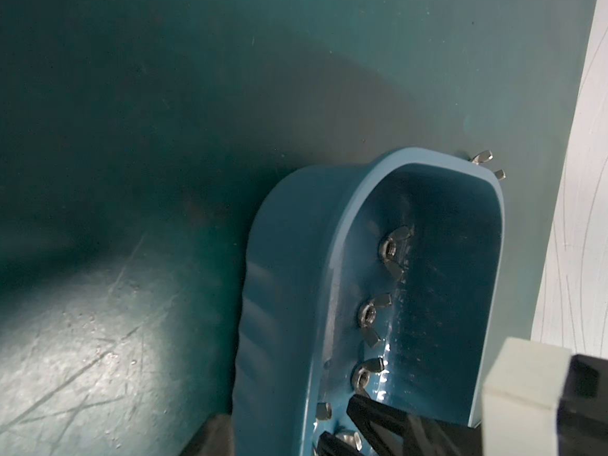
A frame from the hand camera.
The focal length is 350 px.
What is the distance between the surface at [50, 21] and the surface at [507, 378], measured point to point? 181 mm
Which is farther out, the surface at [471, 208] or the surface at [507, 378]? The surface at [471, 208]
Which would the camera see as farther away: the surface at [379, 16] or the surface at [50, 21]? The surface at [379, 16]
